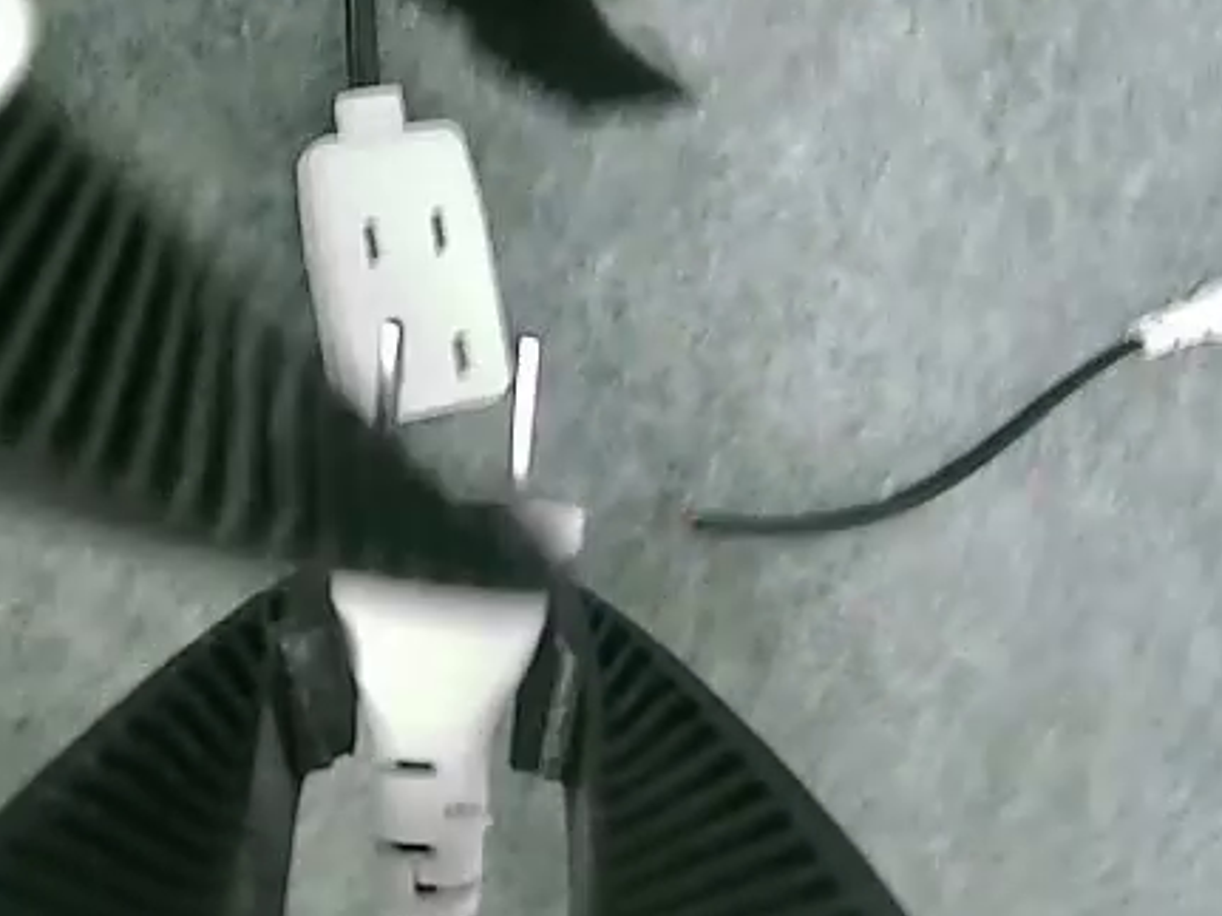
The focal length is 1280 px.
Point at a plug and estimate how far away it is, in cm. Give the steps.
Position in the image: (389, 202)
Opposite edges: (366, 88), (428, 414)
Size in pixels = √((428 - 366)² + (414 - 88)²) = 332 px
True size ≈ 6.4 cm
Depth = focal length · true size / size in pixels = 1280 · 6.4 / 332 = 24.7 cm
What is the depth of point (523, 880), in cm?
28.2
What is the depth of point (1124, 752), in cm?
33.4
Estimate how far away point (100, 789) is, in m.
0.097
